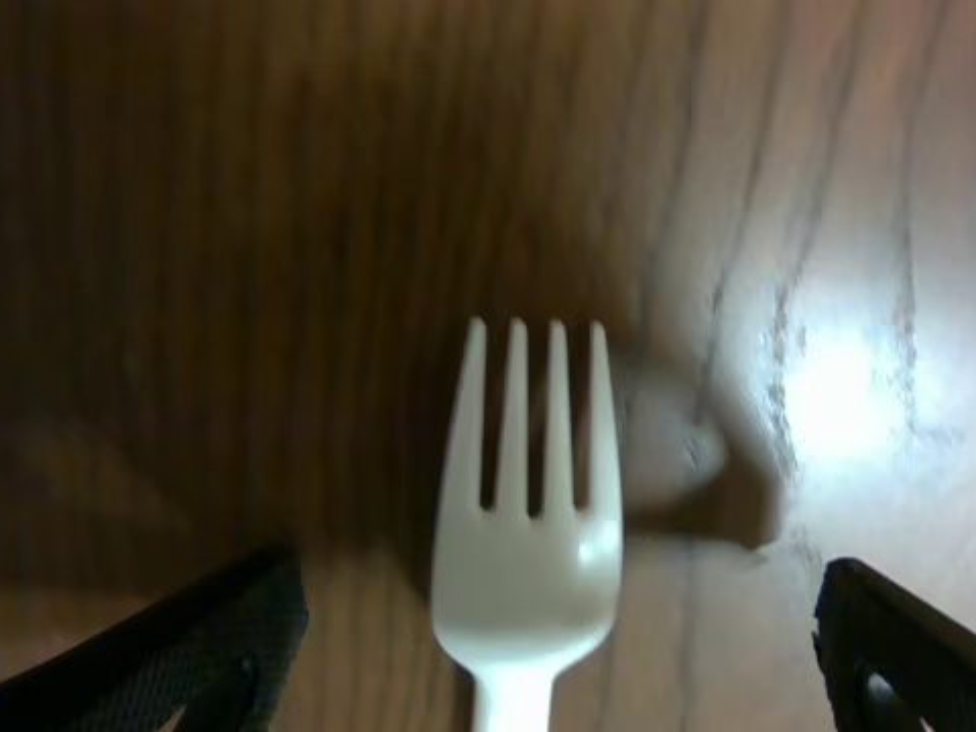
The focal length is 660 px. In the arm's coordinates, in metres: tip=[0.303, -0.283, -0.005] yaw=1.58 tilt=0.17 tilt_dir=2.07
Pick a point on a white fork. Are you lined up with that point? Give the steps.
White fork: at (527, 570)
Spot straight below the gripper: (553, 605)
Gap right in the picture ≈ -0.004 m
Gap up in the picture ≈ 0.010 m
Picture right, in the arm's axes = (cos(yaw), sin(yaw)) = (cos(1.58), sin(1.58)) = (-0.009, 1.000)
Picture up, in the arm's axes = (-sin(yaw), cos(yaw)) = (-1.000, -0.009)
Move = gap right · picture right + gap up · picture up = -0.004 · (-0.009, 1.000) + 0.010 · (-1.000, -0.009) = (-0.010, -0.004) m
New position = tip + move = (0.303, -0.283) + (-0.010, -0.004) = (0.293, -0.287) m
Length of the move = √((-0.010)² + (-0.004)²) = 0.011 m
Lined up (within 0.02 m)? 0.011 < 0.02, so yes
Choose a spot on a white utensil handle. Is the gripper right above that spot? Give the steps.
White utensil handle: at (513, 694)
Spot straight below the gripper: (553, 605)
Gap right in the picture ≈ -0.006 m
Gap up in the picture ≈ -0.016 m
Picture right, in the arm's axes = (cos(yaw), sin(yaw)) = (cos(1.58), sin(1.58)) = (-0.009, 1.000)
Picture up, in the arm's axes = (-sin(yaw), cos(yaw)) = (-1.000, -0.009)
Move = gap right · picture right + gap up · picture up = -0.006 · (-0.009, 1.000) + (-0.016) · (-1.000, -0.009) = (0.016, -0.006) m
New position = tip + move = (0.303, -0.283) + (0.016, -0.006) = (0.319, -0.289) m
Length of the move = √(0.016² + (-0.006)²) = 0.017 m
Lined up (within 0.02 m)? 0.017 < 0.02, so yes
